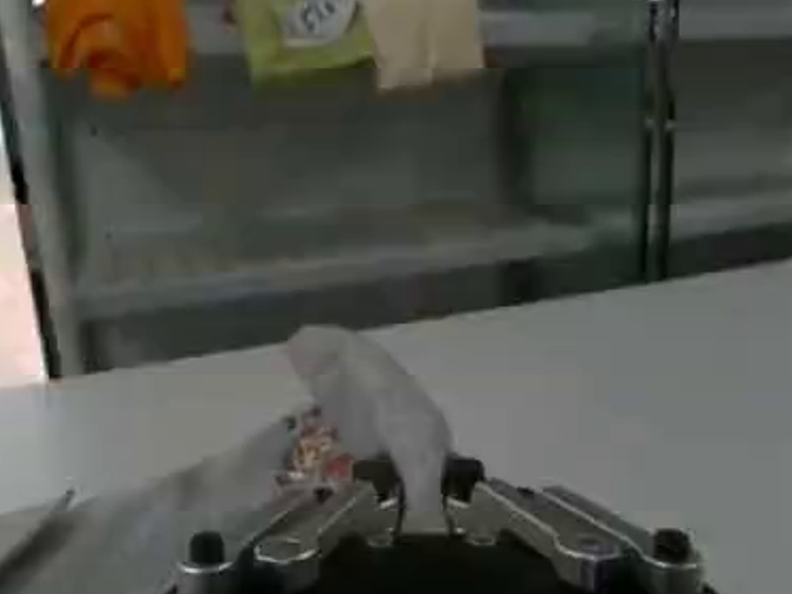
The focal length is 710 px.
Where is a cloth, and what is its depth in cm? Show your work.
Position in the image: (113, 18)
Edge pixels: (50, 44), (185, 29)
Size in the image = √((185 − 50)² + (44 − 29)²) = 136 px
Actual size ≈ 17.8 cm
Distance from the camera = focal length × actual size ÷ size in the image = 710 × 17.8 ÷ 136 = 92.9 cm
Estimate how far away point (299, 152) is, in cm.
143.5
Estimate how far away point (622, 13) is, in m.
1.15
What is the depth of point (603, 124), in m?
1.48
